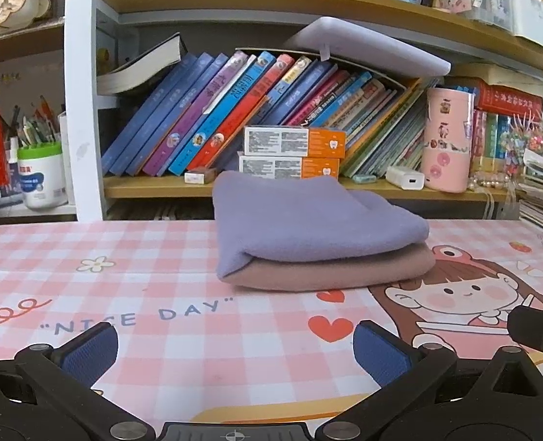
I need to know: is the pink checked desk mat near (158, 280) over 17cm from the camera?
Yes.
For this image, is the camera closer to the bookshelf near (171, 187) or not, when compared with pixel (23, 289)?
No.
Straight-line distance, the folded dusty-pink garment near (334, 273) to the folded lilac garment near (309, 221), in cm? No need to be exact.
Approx. 5cm.
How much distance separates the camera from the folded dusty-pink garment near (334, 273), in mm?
Approx. 303mm.
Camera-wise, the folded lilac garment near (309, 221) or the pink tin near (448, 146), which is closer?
The folded lilac garment.
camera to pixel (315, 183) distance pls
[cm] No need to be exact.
Approx. 44cm.
